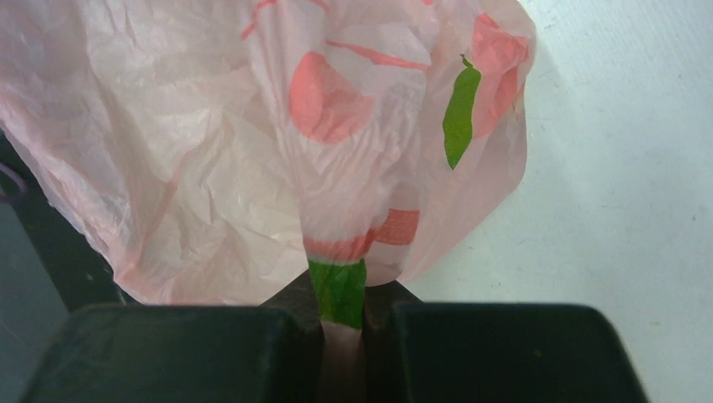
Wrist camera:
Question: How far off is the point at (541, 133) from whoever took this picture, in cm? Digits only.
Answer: 28.1

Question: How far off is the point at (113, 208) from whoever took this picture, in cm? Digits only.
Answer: 21.0

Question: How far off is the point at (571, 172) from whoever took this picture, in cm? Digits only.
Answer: 28.0

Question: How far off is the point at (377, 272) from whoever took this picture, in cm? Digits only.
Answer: 9.3

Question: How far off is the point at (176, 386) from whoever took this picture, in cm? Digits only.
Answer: 2.9

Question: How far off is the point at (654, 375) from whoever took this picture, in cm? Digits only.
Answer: 28.6

